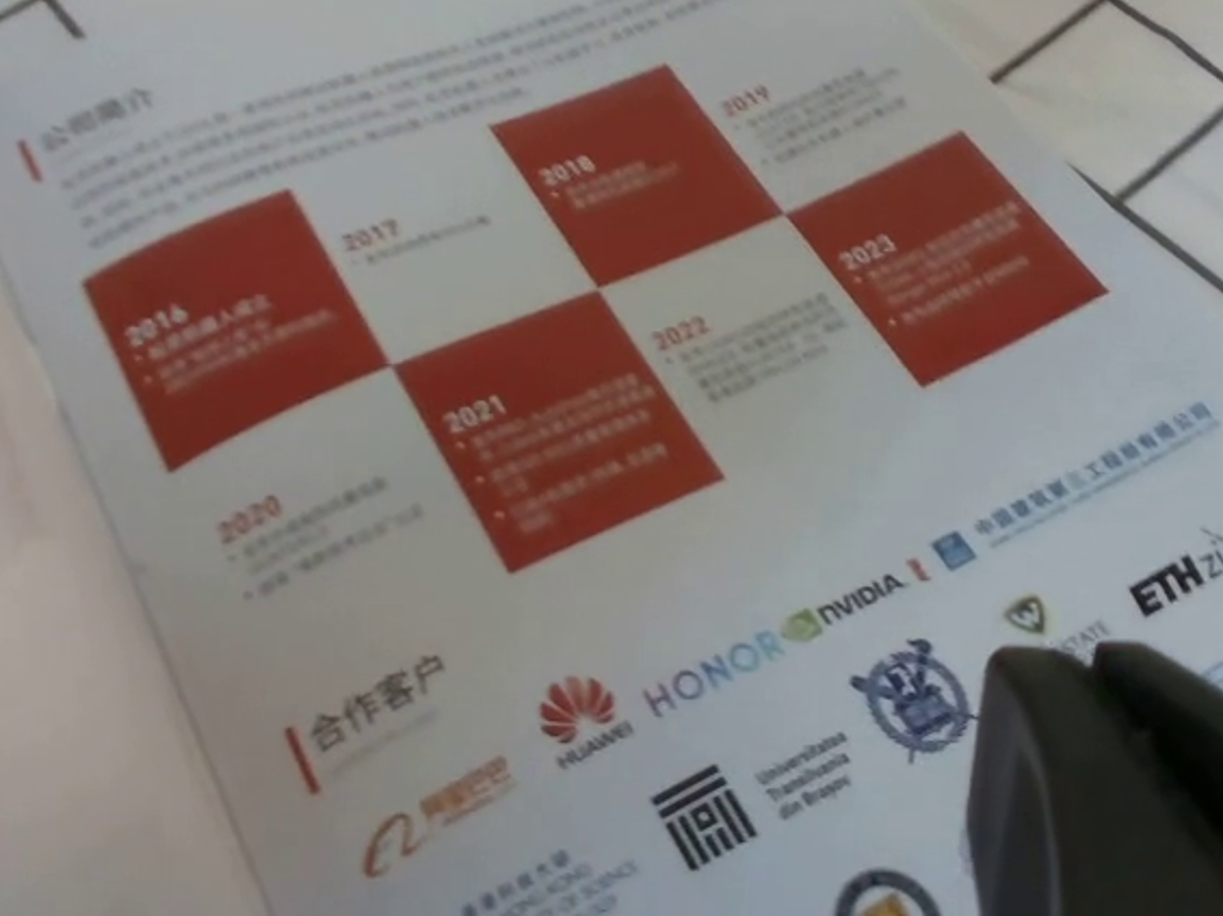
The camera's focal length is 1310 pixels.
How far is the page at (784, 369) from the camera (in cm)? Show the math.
Actual span ~ 23.2 cm
Edge pixels: (158, 633), (1123, 227)
Span in the image = sqrt((1123 - 158)**2 + (633 - 227)**2) = 1047 px
Distance = focal length * actual span / span in the image = 1310 * 23.2 / 1047 = 29.0 cm
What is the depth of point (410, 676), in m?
0.25
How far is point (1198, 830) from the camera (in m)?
0.08
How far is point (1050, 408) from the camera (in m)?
0.28
